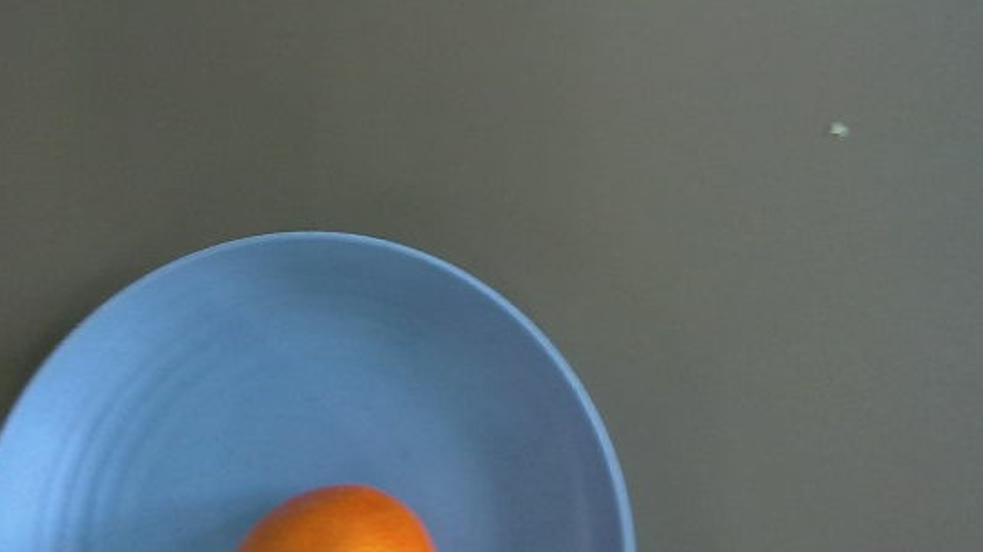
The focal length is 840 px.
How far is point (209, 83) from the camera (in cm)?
29.4
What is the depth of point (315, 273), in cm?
26.3
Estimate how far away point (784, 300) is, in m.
0.275
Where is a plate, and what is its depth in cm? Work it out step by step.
Position in the image: (273, 368)
Opposite edges: (10, 414), (596, 414)
Apparent size = 596 - 10 = 586 px
True size ≈ 17.8 cm
Depth = focal length × true size / apparent size = 840 × 17.8 / 586 = 25.5 cm
